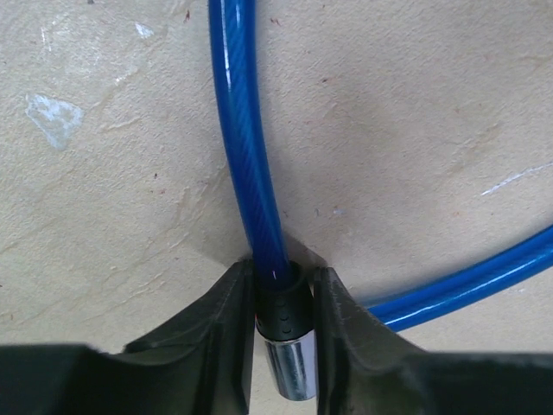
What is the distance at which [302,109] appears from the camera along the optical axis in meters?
0.117

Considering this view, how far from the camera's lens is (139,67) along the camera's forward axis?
0.373 ft

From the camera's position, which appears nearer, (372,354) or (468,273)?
(372,354)

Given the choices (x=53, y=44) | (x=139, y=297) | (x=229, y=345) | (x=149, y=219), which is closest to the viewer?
(x=229, y=345)

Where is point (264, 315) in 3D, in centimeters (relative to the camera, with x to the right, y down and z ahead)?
(-0.4, 3.9, 13.6)

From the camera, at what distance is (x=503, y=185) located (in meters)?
0.127

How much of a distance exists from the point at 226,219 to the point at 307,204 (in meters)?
0.030

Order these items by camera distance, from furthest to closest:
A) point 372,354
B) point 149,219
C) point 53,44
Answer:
point 149,219, point 53,44, point 372,354

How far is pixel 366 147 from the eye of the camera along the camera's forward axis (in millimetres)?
123

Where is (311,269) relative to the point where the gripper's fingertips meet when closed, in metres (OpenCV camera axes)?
(0.010, 0.000, 0.002)

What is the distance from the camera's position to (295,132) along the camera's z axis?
12.2 cm

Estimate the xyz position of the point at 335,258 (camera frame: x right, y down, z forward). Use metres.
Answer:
(0.024, 0.021, 0.147)

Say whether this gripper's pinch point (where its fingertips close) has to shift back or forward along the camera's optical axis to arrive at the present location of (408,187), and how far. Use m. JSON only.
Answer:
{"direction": "back", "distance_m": 0.019}

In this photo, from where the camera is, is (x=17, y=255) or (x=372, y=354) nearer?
(x=372, y=354)

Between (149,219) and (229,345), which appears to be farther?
(149,219)

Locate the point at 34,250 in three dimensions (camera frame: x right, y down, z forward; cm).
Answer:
(-9.4, 1.7, 15.1)

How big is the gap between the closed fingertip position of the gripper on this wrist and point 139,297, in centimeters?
6.5

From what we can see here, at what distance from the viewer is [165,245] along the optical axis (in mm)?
147

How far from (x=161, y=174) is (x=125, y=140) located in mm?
15

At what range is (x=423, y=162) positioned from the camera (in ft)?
0.408

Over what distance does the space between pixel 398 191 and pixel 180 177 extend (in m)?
0.077

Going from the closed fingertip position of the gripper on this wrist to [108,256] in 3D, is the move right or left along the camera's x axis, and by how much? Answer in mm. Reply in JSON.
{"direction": "left", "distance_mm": 70}

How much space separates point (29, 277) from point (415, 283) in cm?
15.9

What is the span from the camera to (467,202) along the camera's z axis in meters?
0.132

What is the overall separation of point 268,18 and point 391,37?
3.6 centimetres

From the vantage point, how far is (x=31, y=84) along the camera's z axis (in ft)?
0.387

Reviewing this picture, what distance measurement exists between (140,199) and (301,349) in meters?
0.083
